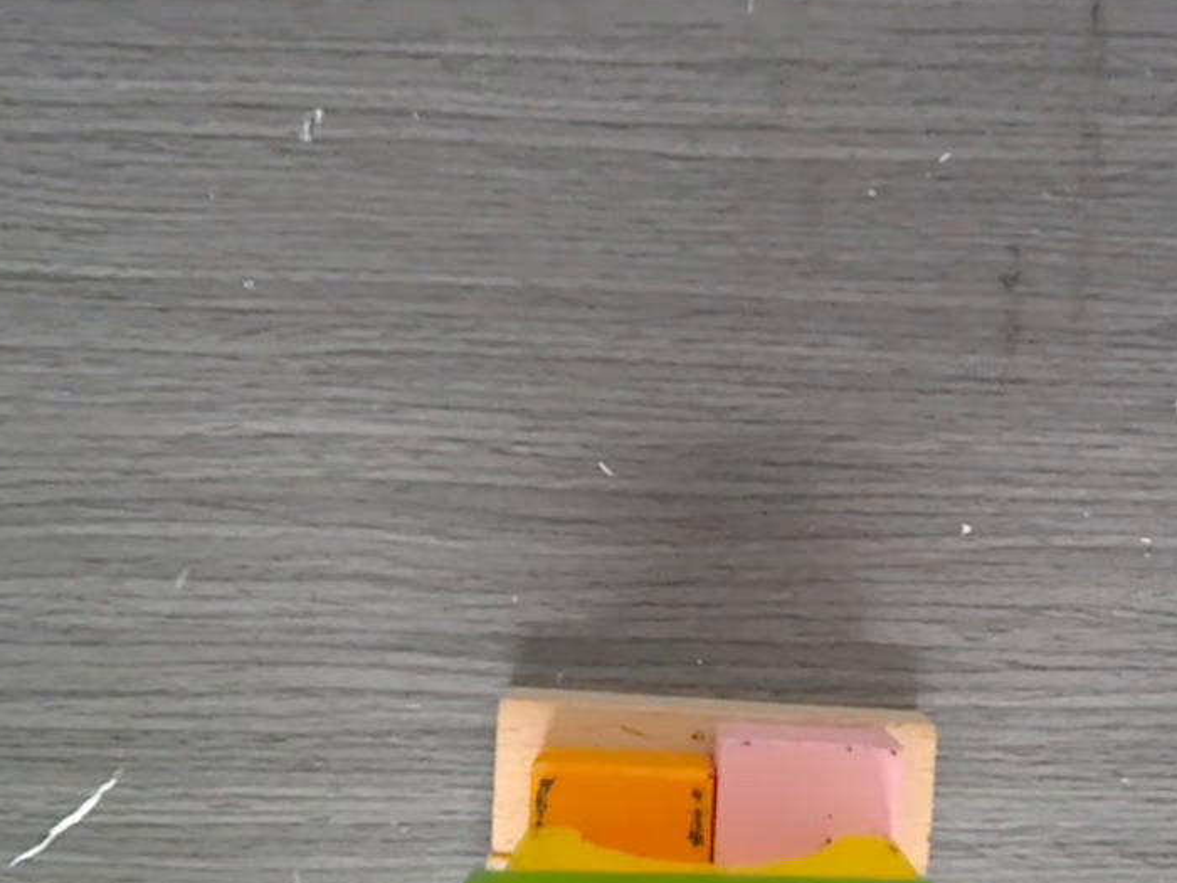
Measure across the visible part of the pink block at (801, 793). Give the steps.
True size ≈ 2.9 cm
Edges: (717, 793), (900, 793)
Size in the image = 900 − 717 = 183 px
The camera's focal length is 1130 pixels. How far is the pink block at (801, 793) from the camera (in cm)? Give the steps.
Distance from the camera = focal length × true size ÷ size in the image = 1130 × 2.9 ÷ 183 = 17.9 cm
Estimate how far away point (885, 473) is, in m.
0.206
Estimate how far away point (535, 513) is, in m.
0.204
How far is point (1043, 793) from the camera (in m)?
0.209
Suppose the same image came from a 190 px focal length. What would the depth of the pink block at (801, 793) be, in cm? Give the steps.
Distance from the camera = focal length × true size ÷ size in the image = 190 × 2.9 ÷ 183 = 3.0 cm
